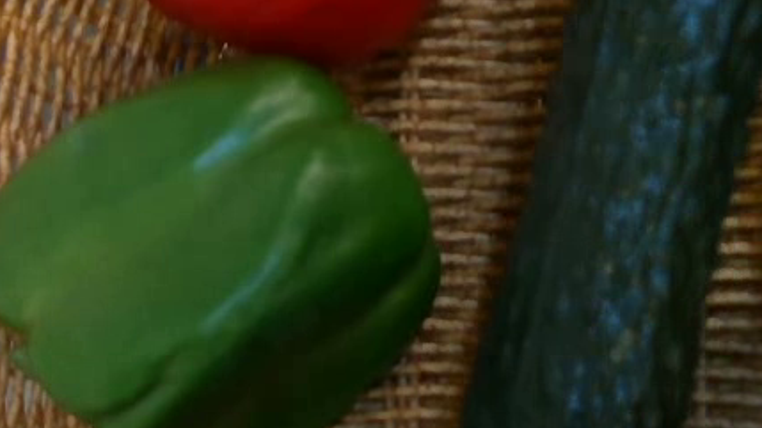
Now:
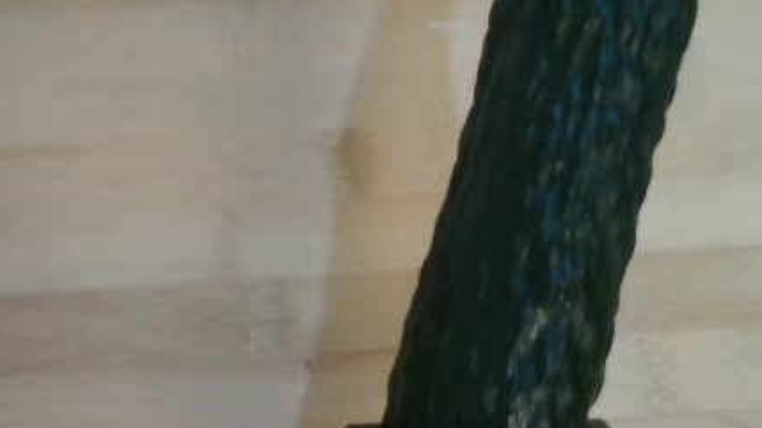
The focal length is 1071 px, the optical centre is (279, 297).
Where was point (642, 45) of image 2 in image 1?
moved
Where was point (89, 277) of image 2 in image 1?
out of view
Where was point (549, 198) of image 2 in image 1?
moved
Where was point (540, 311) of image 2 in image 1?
moved
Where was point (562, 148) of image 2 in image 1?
moved
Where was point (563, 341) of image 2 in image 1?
moved
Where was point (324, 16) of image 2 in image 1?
out of view
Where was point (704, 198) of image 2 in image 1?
out of view
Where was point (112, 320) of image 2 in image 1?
out of view
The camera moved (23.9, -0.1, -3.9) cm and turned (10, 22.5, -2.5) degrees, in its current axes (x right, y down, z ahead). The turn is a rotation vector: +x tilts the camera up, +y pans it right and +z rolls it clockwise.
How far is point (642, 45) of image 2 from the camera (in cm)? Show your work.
Same point in image 1: it moved, so can't triangulate
Estimated depth ≈ 15.9 cm
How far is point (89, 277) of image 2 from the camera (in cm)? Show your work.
Same point in image 1: out of view, so can't triangulate
Estimated depth ≈ 31.7 cm
